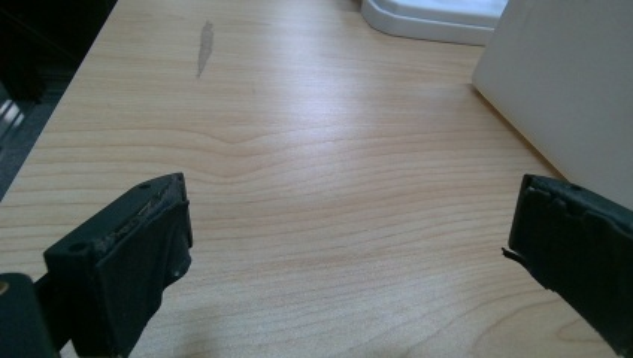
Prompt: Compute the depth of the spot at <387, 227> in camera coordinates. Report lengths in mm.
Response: 146 millimetres or so.

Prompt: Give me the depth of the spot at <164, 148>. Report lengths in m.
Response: It's 0.158 metres away.

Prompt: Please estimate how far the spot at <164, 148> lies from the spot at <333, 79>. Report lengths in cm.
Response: ~12.7 centimetres

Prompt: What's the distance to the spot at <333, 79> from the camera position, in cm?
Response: Depth: 23.2 centimetres.

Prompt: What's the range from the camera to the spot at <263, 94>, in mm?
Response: Depth: 204 millimetres.

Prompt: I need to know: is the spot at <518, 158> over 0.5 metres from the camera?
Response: Nope.

